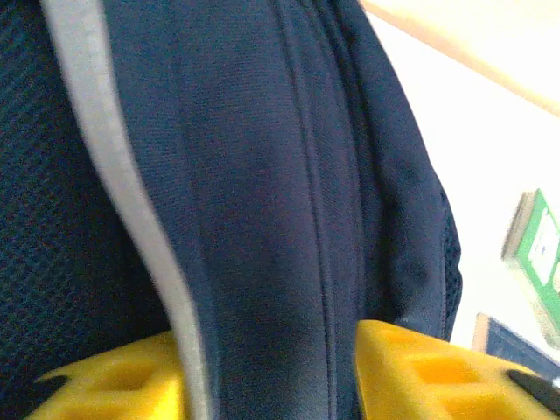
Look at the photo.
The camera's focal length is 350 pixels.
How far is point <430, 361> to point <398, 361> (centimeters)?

0.7

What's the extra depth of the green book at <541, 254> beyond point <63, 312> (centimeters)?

26.3

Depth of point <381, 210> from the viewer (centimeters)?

13.5

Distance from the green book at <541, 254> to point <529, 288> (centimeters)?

3.6

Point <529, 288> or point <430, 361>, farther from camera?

point <529, 288>

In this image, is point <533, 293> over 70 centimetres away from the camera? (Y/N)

N

